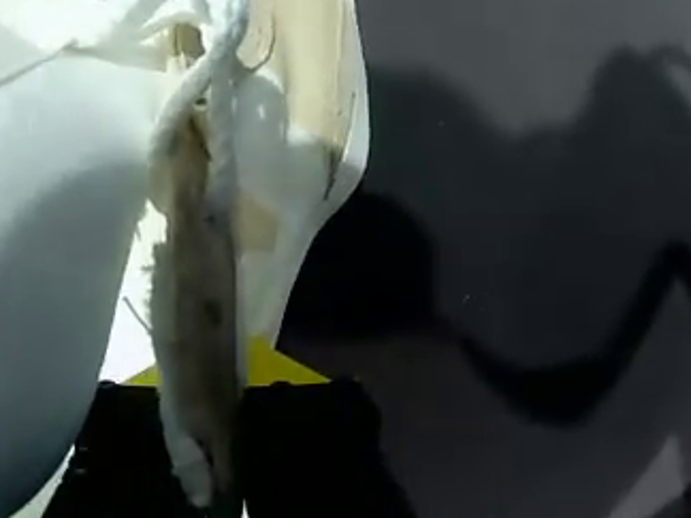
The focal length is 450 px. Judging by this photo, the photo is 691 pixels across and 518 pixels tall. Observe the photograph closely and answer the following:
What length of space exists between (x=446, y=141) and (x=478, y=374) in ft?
0.360

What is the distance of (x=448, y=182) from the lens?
19.9cm

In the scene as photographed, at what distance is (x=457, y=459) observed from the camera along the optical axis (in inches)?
8.43

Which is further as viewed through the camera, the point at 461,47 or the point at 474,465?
the point at 474,465

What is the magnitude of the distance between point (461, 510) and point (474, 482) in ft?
0.063

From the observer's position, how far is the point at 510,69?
0.195 metres

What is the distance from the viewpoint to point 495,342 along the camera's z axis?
0.683ft

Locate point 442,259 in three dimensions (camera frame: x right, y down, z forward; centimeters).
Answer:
(4.4, 0.1, 20.3)

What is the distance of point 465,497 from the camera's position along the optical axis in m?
0.217

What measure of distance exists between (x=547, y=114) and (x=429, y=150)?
6.5cm

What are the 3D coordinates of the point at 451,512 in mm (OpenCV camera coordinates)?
(66, 140, 218)

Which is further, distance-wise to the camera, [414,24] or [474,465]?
[474,465]

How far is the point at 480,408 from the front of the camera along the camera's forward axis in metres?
0.212

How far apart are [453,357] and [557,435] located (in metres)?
0.086

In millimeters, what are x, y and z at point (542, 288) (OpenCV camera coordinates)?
(97, 18, 207)

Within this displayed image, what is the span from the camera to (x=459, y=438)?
0.213 metres

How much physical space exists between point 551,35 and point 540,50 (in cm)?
1.2

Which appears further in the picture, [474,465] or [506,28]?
[474,465]

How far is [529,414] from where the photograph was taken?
8.40 inches

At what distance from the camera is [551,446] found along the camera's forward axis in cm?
21.6

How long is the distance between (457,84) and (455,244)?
0.237 ft
